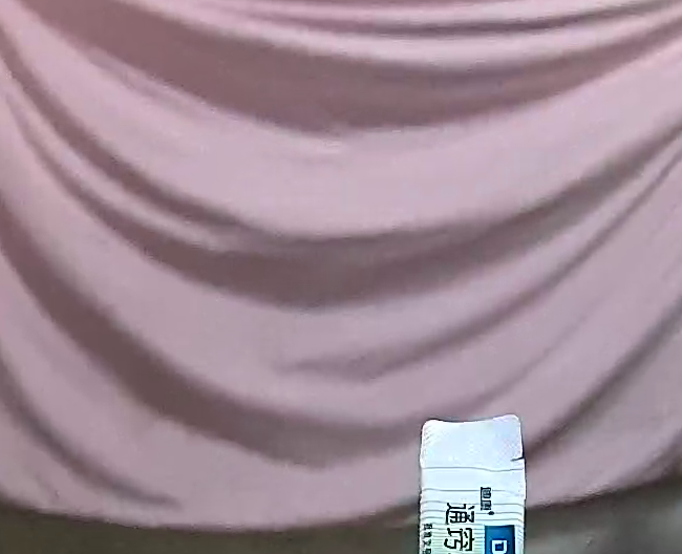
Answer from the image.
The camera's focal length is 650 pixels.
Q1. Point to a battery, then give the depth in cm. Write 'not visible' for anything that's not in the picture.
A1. not visible

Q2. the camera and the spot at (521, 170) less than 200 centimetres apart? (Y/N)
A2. Y

